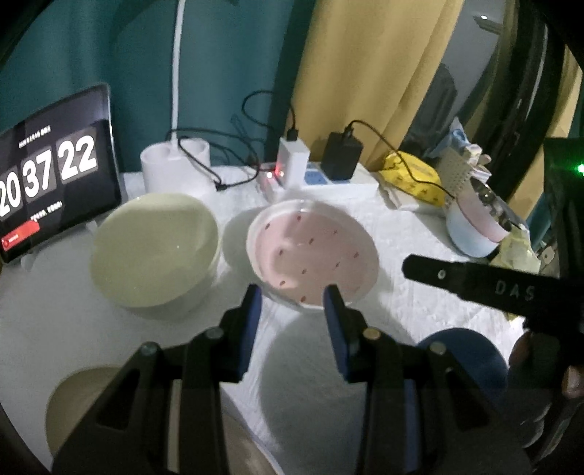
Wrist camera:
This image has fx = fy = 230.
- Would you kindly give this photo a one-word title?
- Bowls
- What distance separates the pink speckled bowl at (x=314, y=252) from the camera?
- 249 millimeters
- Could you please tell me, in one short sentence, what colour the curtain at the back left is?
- The curtain at the back left is dark teal.
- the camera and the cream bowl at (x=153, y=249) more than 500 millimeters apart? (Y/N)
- N
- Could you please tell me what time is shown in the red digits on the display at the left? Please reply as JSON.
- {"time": "20:37:22", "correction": "The digits are white, not red."}
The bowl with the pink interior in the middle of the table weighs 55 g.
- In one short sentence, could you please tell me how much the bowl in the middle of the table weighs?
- The bowl in the middle of the table weighs 55 g.
